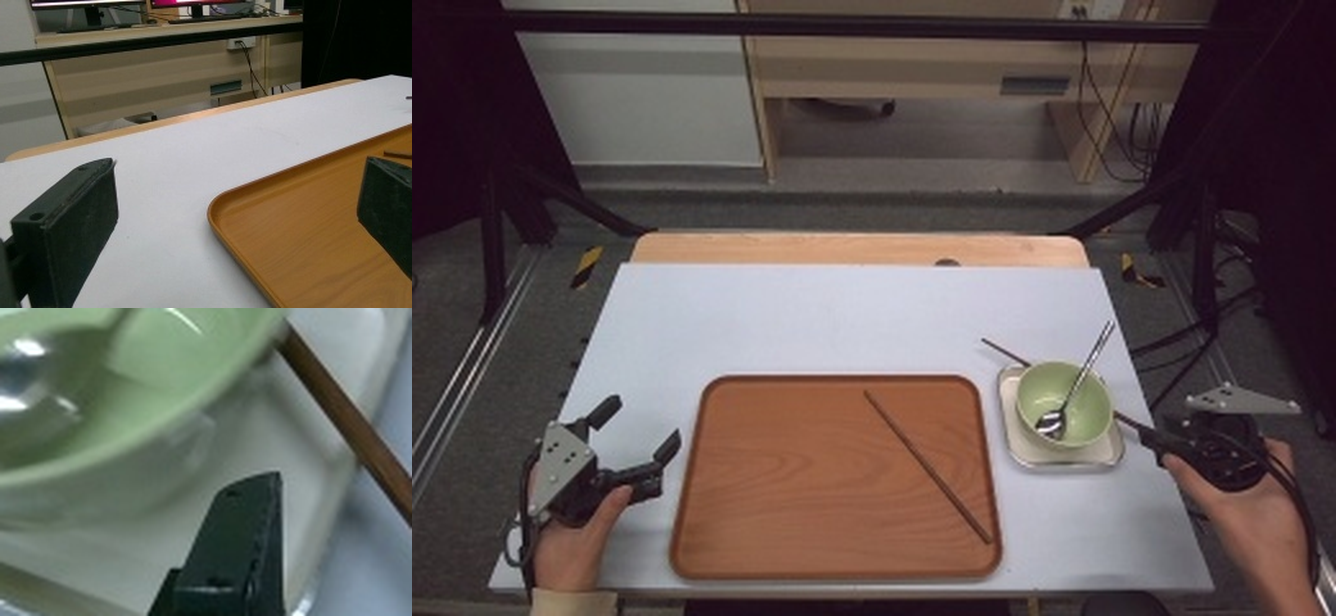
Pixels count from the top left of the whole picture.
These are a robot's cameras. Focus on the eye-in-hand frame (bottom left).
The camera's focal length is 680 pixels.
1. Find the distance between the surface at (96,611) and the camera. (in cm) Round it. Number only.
18
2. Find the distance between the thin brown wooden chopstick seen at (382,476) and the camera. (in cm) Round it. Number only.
17
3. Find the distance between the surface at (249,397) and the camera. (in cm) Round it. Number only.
21
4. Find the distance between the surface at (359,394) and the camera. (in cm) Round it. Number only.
20
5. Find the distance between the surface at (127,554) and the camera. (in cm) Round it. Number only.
18
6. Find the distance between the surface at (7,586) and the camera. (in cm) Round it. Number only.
18
